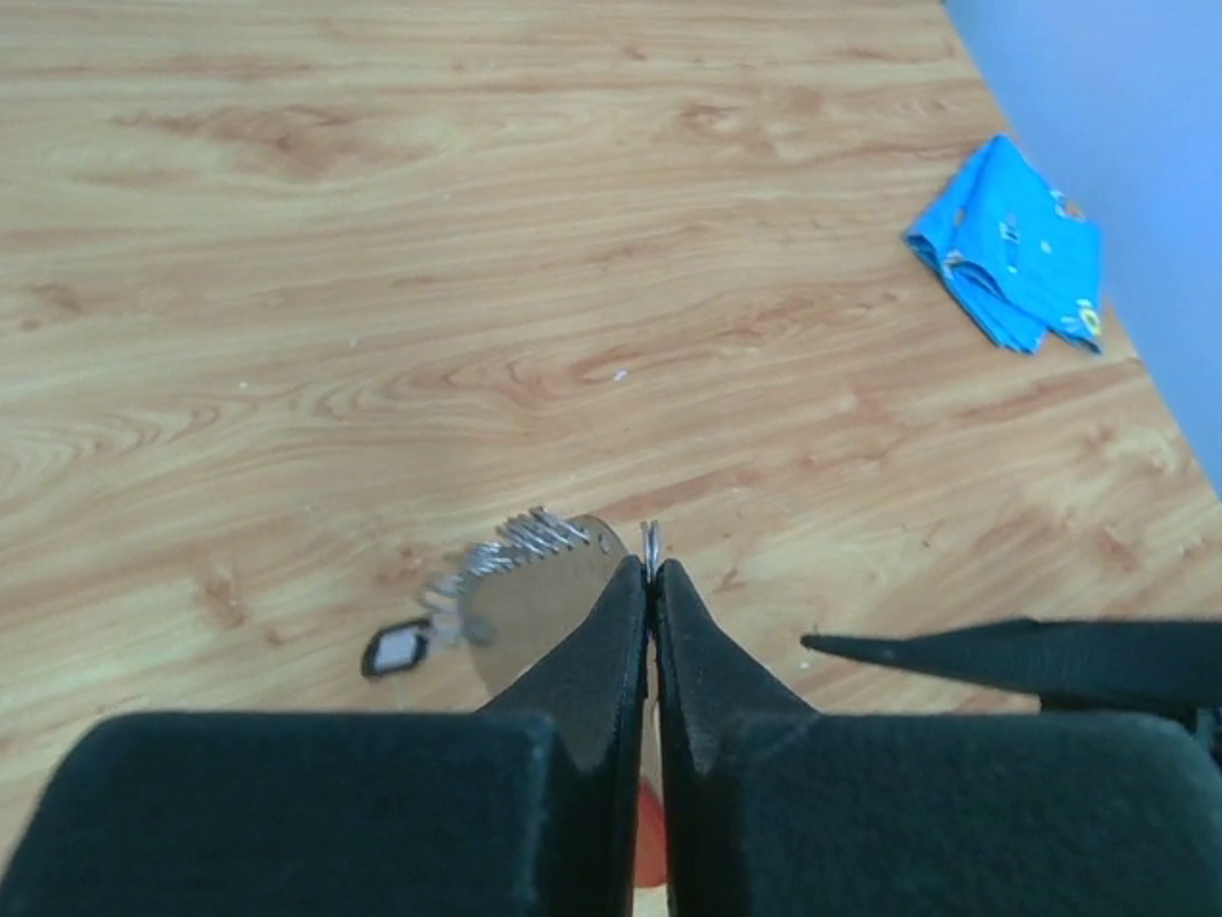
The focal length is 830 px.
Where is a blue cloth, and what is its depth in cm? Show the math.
Location: (1004, 238)
Opposite edges: (948, 187), (1098, 338)
Span in pixels = sqrt((1098 - 948)^2 + (338 - 187)^2) = 213 px
Real span ≈ 19.0 cm
Depth = focal length * real span / span in pixels = 830 * 19.0 / 213 = 74.0 cm
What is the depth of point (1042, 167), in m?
0.853
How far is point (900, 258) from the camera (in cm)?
69.0
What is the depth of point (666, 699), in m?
0.083
